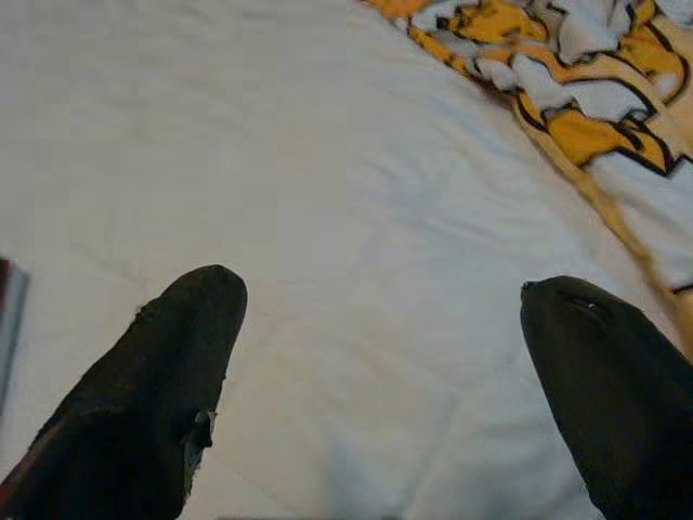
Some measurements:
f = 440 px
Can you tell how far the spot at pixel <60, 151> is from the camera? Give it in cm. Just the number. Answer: 45.6
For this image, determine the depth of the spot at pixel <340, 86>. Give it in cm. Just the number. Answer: 49.4
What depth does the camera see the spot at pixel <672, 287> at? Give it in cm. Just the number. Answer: 27.8
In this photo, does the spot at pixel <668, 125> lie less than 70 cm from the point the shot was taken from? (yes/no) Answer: Yes.
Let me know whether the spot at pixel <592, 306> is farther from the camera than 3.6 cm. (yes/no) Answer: Yes.
